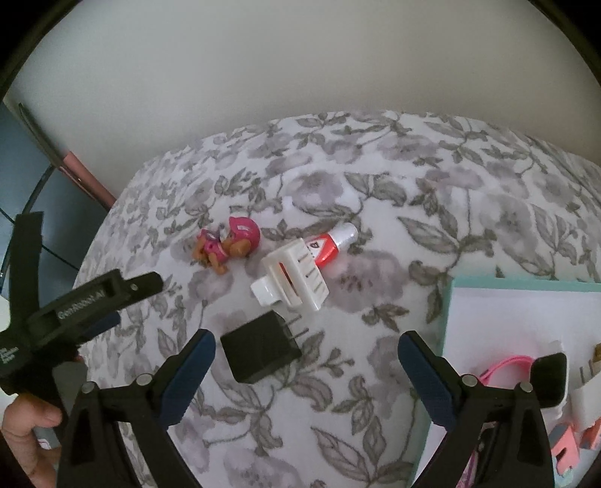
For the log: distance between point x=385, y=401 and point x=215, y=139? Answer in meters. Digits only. 0.545
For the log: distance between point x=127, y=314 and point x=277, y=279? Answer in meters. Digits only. 0.272
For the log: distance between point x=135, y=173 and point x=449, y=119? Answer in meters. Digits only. 1.051
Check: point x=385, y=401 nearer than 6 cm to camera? No.
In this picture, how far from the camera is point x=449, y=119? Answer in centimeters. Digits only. 24.1
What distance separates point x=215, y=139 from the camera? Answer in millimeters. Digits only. 434
